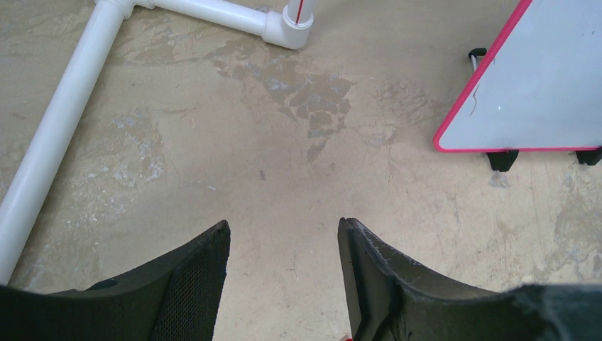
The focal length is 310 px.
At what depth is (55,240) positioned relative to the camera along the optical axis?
10.80 inches

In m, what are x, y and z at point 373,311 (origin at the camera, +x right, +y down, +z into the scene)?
(0.023, 0.046, 0.102)

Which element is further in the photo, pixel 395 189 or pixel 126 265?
pixel 395 189

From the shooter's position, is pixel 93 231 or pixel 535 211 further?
pixel 535 211

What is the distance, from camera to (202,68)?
1.114 ft

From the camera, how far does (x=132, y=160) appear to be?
30.3 centimetres

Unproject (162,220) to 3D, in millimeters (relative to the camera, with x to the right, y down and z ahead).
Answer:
(-140, 46, 297)

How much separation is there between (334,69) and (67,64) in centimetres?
28.8

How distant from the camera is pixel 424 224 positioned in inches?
13.91

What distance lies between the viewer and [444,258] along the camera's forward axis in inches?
13.75

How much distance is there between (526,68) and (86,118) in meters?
0.425

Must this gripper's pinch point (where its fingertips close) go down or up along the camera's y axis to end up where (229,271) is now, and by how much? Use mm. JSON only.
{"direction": "down", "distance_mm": 73}

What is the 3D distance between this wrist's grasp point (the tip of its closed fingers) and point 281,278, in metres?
0.180

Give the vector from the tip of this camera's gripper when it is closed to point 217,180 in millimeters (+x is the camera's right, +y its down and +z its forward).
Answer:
(-83, -16, 167)

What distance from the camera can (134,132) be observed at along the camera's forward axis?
309mm

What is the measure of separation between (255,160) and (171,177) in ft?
0.284

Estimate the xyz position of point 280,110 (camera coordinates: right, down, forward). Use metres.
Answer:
(-0.028, -0.071, 0.348)

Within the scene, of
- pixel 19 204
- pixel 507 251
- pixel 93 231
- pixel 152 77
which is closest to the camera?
pixel 19 204

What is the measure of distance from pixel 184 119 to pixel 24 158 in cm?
13.8

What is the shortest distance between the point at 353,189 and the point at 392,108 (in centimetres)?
11.8

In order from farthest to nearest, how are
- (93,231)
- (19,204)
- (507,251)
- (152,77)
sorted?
(507,251)
(152,77)
(93,231)
(19,204)

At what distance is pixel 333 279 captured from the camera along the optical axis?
1.043ft

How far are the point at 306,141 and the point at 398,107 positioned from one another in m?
0.129

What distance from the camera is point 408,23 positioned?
41.5cm

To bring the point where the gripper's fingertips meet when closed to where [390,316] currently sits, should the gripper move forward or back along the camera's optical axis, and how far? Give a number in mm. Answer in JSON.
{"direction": "back", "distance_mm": 66}

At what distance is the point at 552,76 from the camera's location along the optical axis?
0.289 m

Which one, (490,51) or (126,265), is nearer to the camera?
(490,51)
